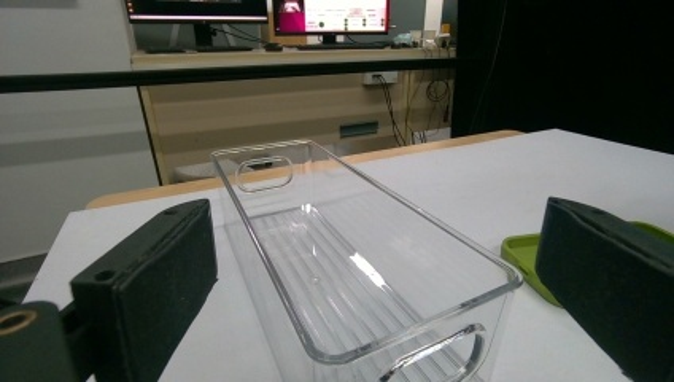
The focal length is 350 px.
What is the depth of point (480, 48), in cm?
142.2
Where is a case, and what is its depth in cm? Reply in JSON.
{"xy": [380, 293], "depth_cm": 24.8}
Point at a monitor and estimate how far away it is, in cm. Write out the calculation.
Location: (326, 19)
Opposite edges: (274, 22), (388, 22)
Size in pixels = 388 − 274 = 114 px
Physical size ≈ 60.9 cm
Depth = focal length × physical size ÷ size in pixels = 350 × 60.9 ÷ 114 = 187.0 cm
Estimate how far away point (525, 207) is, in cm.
37.1
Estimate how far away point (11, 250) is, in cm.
122.2
